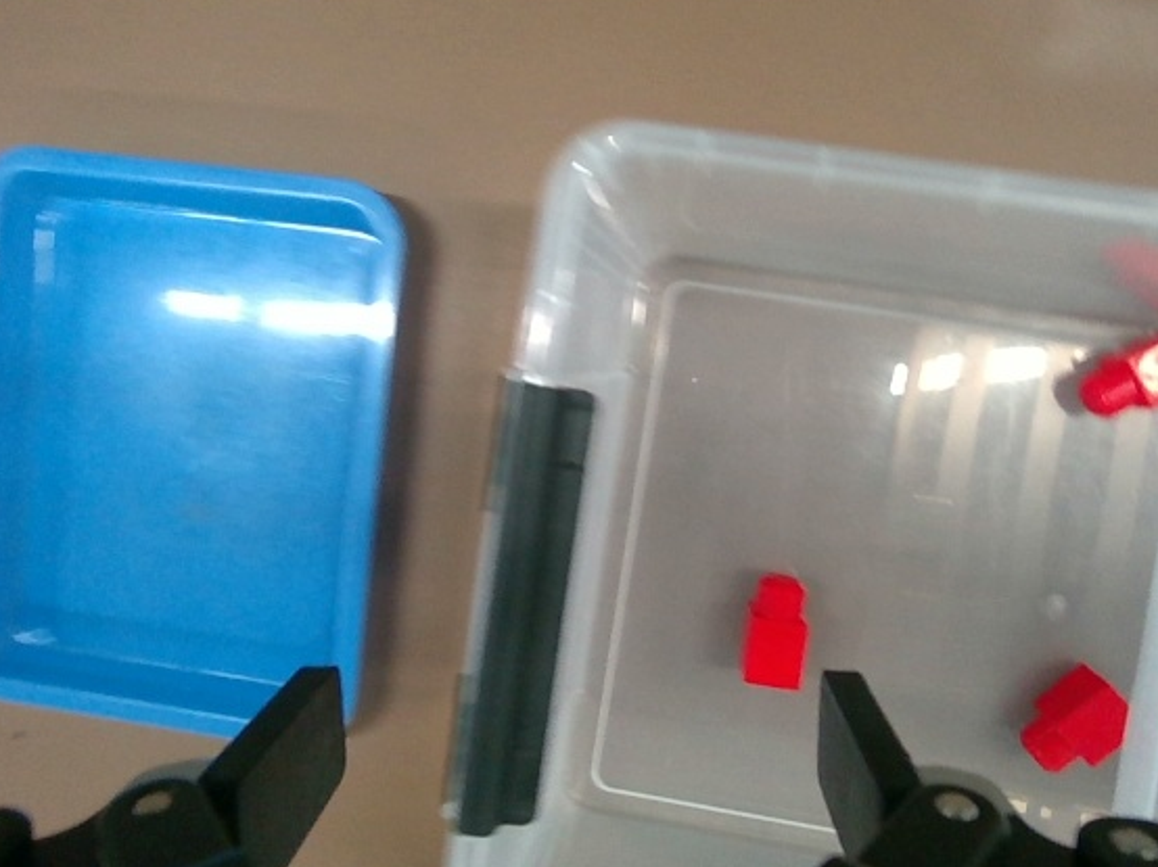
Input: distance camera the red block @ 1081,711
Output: I'd estimate 43.1 cm.
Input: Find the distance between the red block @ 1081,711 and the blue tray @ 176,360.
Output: Approximately 55.9 cm.
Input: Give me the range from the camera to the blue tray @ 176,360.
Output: It's about 49.4 cm away.
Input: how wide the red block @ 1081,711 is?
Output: Close to 5.7 cm.
